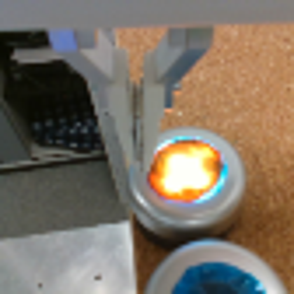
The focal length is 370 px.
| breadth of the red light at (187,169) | 3.7 centimetres |
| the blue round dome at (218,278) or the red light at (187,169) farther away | the red light |
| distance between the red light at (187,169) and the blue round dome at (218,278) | 6.1 centimetres |
